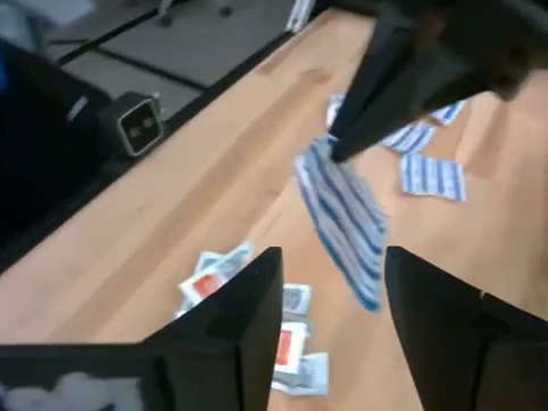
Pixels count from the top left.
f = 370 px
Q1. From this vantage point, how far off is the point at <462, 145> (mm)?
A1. It's 391 mm away.

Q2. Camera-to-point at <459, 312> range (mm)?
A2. About 65 mm from the camera.

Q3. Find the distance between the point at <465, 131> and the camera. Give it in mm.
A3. Estimated at 405 mm.

